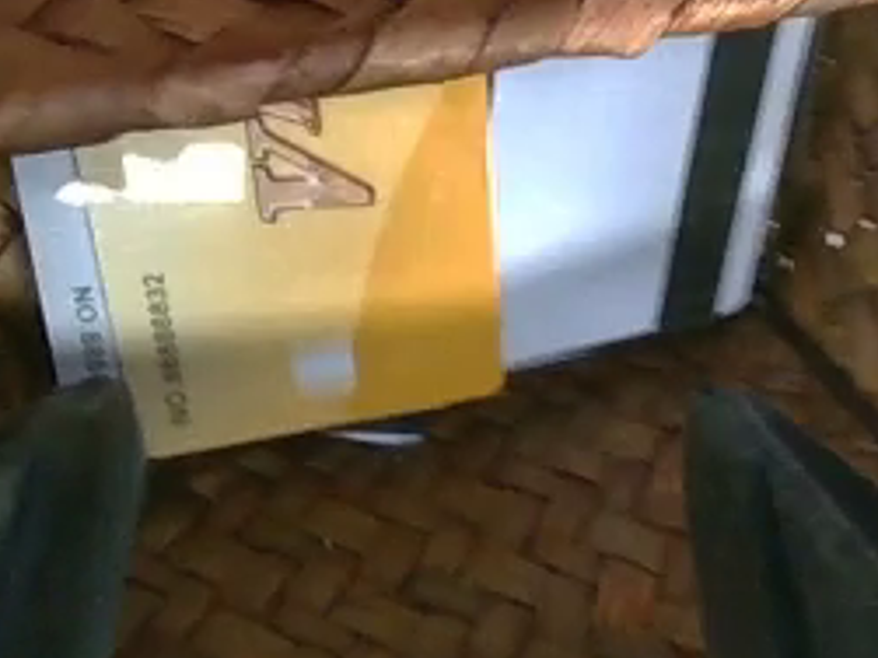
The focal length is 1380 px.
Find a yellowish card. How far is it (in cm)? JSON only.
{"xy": [299, 260], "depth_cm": 18.9}
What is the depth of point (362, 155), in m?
0.184
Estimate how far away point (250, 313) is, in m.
0.191
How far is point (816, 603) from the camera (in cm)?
9.6
